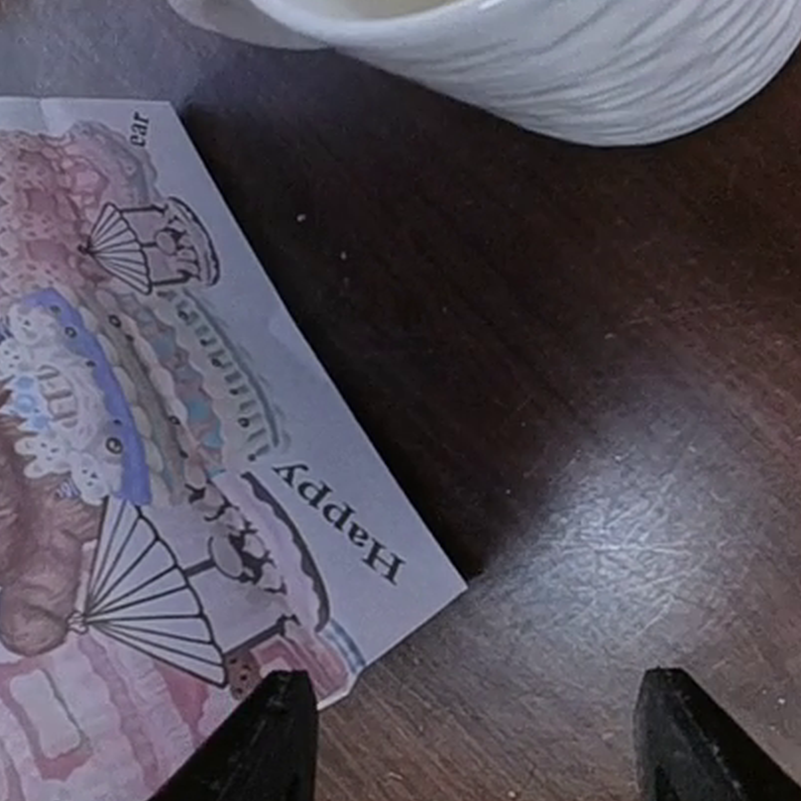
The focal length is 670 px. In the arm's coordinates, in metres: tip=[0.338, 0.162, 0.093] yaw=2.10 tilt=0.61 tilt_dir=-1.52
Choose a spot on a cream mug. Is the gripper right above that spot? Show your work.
Cream mug: pixel (605, 12)
Where the gripper would land: (647, 522)
Offset right in the picture: about 0.015 m (measured parallel to the ground, though from here the point appears left of the landing spot)
Offset up in the picture: about 0.099 m
Picture right, in the arm's axes = (cos(yaw), sin(yaw)) = (cos(2.10), sin(2.10)) = (-0.505, 0.863)
Picture up, in the arm's axes = (-sin(yaw), cos(yaw)) = (-0.863, -0.505)
Move = offset right * picture right + offset up * picture up = 0.015 * (-0.505, 0.863) + 0.099 * (-0.863, -0.505) = (-0.093, -0.037) m
Goal = tip + move = (0.338, 0.162) + (-0.093, -0.037) = (0.245, 0.125) m
Distance to move = sqrt((-0.093)^2 + (-0.037)^2) = 0.100 m
Lined up (within 0.02 m)? 0.100 >= 0.02, so no
